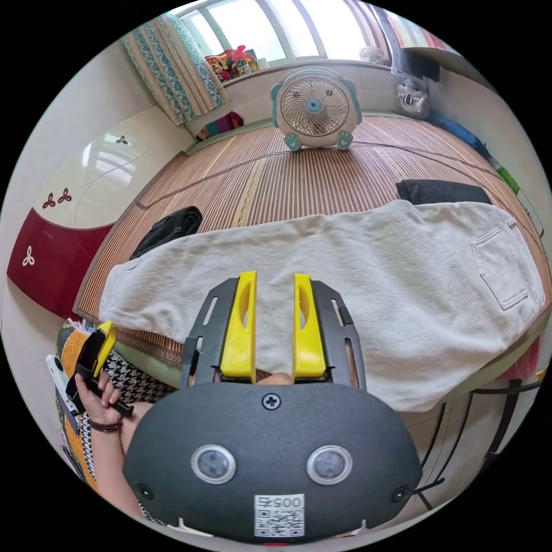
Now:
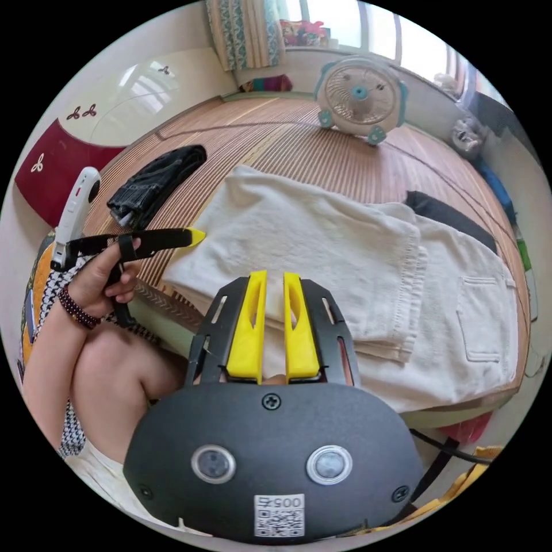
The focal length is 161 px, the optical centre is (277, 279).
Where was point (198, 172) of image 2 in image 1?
[199, 232]
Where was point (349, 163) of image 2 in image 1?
[335, 177]
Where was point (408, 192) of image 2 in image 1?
[397, 184]
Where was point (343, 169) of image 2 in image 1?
[333, 185]
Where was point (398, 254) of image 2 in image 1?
[414, 249]
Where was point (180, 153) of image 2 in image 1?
[176, 220]
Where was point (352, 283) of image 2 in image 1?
[390, 291]
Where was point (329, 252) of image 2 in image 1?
[361, 272]
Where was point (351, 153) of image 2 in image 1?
[331, 166]
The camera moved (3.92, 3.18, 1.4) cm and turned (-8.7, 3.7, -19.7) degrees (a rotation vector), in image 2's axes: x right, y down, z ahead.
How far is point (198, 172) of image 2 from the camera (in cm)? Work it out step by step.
Match in image 1: (199, 232)
Lens distortion: too large to triangulate
Depth: about 32.9 cm
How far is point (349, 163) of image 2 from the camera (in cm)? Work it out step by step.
Match in image 1: (335, 177)
Lens distortion: too large to triangulate
Depth: about 30.9 cm
